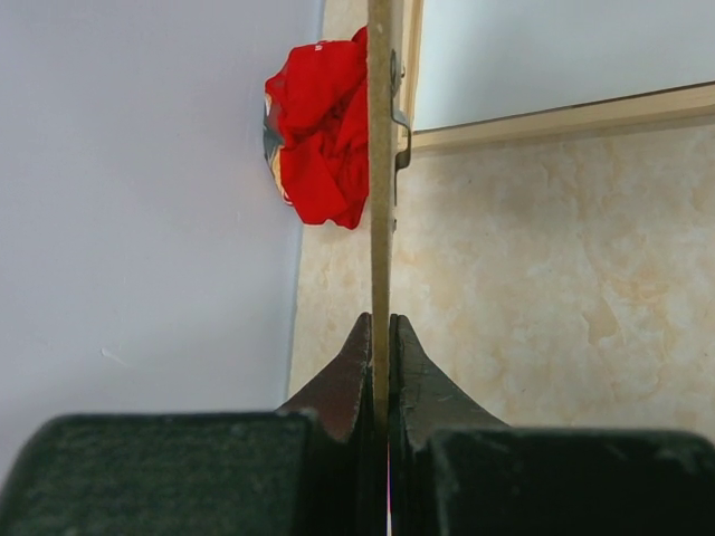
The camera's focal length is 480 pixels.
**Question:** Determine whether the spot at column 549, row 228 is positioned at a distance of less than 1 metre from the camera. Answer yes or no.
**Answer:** yes

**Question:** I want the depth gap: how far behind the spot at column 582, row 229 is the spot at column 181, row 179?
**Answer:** 0.244 metres

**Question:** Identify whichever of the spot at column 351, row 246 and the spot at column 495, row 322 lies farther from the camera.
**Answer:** the spot at column 351, row 246

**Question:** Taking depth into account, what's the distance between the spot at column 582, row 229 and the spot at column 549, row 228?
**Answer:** 0.033 metres

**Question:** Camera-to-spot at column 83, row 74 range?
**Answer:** 0.585 metres

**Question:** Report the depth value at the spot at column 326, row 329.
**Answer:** 0.693 metres

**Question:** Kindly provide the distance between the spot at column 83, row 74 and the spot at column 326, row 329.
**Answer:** 0.437 metres

